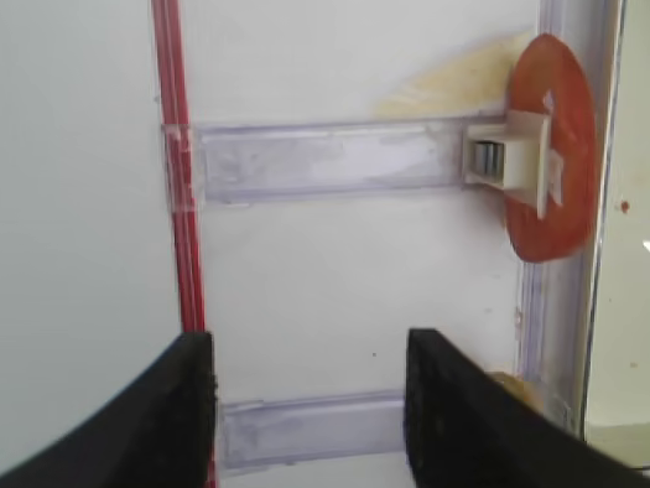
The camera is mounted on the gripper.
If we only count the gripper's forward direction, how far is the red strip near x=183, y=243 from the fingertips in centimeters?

approximately 15.5 cm

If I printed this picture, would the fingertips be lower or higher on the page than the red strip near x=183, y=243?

lower

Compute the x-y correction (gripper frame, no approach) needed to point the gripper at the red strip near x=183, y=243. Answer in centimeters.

left 5.6 cm, down 3.5 cm

